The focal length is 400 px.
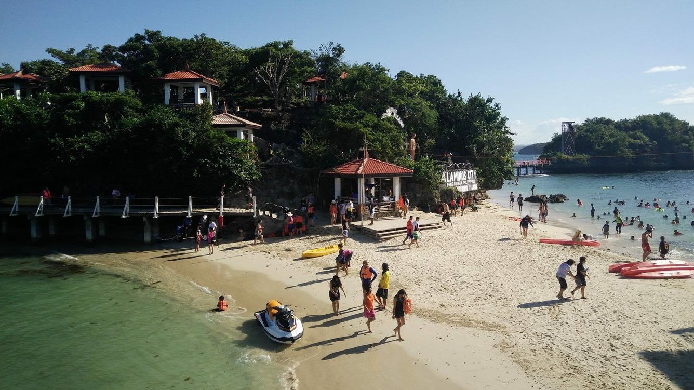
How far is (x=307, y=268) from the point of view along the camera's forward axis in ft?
57.8

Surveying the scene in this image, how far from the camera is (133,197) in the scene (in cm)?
2547

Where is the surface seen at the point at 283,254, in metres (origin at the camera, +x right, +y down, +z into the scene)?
(-3.11, 2.94, 19.89)

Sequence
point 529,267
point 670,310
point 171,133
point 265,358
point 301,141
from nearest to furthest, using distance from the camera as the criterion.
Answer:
1. point 265,358
2. point 670,310
3. point 529,267
4. point 171,133
5. point 301,141

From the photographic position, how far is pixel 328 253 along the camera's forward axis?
1935 centimetres

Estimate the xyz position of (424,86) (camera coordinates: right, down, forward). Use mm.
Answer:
(8513, -11925, 44521)

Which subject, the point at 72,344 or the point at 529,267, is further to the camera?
the point at 529,267

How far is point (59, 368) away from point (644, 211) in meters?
49.2

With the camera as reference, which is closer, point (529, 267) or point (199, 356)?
point (199, 356)

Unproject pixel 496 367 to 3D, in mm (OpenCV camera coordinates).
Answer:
(3579, 4117, 9625)

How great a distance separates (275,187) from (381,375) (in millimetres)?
20808

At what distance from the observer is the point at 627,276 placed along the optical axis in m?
16.5

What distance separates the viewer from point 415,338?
36.4 feet

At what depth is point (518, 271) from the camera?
16.6 meters

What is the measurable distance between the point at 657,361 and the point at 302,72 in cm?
3924

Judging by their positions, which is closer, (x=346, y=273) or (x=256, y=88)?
(x=346, y=273)

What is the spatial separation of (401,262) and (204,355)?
9144 millimetres

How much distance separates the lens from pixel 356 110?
30.2 meters

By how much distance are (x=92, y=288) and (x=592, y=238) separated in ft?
94.2

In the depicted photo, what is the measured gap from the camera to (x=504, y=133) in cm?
4564

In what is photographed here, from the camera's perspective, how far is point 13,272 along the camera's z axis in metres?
20.1

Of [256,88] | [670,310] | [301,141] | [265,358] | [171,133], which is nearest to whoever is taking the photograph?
[265,358]

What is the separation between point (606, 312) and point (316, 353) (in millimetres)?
9069
